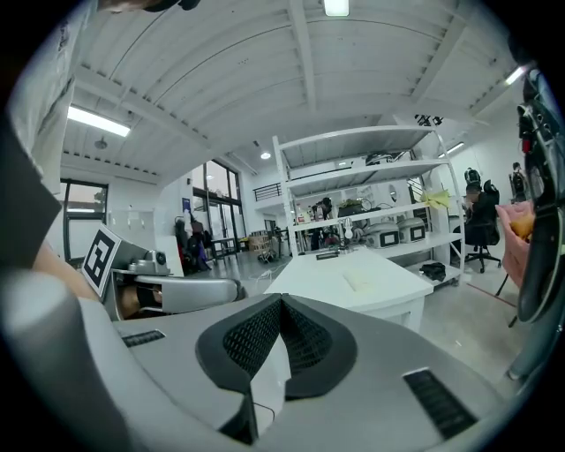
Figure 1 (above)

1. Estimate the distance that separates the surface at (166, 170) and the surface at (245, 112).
207 centimetres
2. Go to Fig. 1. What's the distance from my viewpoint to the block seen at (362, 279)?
46 centimetres
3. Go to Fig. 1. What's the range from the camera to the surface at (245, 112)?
159 centimetres
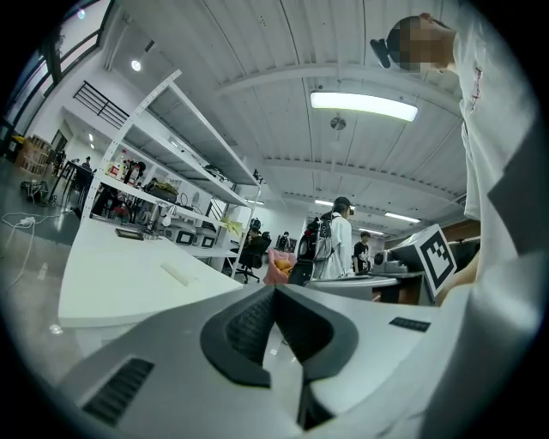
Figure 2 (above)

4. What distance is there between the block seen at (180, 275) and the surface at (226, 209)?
206 centimetres
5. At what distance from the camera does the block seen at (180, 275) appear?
40 centimetres
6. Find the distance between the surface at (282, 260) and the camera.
199 centimetres
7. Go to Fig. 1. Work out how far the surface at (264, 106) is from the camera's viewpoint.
156 centimetres
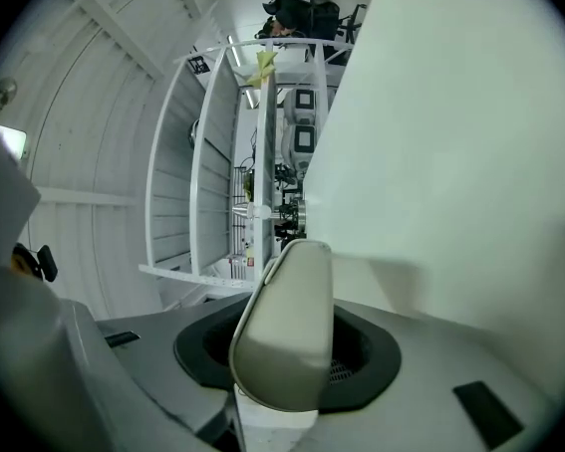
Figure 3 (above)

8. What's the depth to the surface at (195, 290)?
556 centimetres
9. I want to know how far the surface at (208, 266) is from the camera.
104 centimetres
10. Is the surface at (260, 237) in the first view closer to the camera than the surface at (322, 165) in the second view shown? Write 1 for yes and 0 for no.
0
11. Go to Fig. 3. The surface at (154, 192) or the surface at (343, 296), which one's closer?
The surface at (343, 296)
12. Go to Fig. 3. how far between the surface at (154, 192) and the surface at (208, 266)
69 centimetres
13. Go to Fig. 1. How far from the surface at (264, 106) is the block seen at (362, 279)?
235 centimetres
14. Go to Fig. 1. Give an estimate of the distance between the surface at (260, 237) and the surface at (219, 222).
180 centimetres
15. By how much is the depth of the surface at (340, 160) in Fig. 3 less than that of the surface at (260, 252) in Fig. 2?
246 centimetres
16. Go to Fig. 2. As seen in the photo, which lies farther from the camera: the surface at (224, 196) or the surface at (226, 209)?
The surface at (226, 209)
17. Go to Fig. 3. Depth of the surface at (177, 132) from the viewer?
104 centimetres
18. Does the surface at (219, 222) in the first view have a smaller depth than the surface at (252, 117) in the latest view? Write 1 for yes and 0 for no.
0
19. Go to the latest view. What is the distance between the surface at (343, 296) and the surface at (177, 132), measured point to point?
161 centimetres
